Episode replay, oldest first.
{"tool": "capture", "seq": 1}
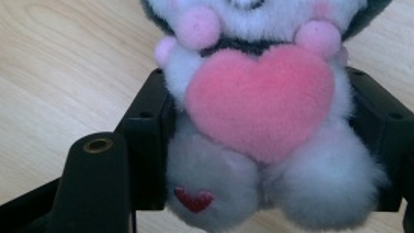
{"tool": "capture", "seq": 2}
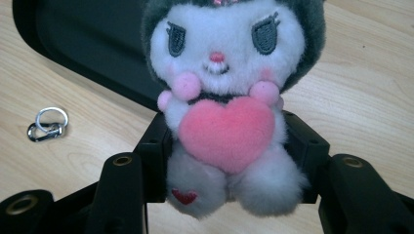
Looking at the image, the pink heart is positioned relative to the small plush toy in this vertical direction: down.
